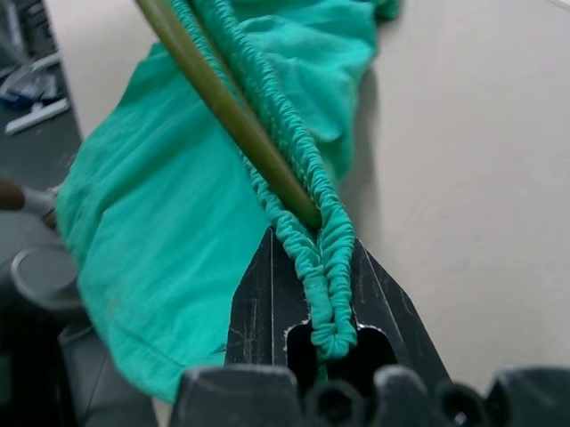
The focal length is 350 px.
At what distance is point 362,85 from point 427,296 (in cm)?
15.9

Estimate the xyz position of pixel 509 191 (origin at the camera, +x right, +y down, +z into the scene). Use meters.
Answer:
(0.129, -0.012, 0.199)

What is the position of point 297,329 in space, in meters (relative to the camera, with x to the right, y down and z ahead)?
(0.002, 0.020, 0.059)

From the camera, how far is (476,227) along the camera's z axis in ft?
0.635

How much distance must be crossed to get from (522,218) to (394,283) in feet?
0.541

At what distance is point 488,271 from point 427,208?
46 millimetres

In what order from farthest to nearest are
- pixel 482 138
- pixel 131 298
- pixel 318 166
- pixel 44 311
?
pixel 44 311 → pixel 482 138 → pixel 131 298 → pixel 318 166

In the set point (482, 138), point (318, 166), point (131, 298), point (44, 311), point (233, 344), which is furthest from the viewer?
point (44, 311)

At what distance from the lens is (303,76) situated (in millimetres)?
197

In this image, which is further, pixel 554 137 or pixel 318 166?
pixel 554 137

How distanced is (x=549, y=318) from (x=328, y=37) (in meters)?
0.202

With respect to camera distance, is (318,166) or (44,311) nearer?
(318,166)

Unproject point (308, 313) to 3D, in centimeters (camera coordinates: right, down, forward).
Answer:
(0.4, 1.7, 6.1)

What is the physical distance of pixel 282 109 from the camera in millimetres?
92

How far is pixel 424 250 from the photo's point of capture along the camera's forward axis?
19.4 cm

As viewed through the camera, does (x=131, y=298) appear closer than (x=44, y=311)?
Yes

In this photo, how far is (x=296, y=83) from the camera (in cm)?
19.2

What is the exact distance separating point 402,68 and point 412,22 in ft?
0.178

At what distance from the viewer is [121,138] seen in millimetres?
234

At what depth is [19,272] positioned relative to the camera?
343mm

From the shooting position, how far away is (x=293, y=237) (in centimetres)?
7.2

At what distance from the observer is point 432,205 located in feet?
0.673

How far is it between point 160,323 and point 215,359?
0.037 metres
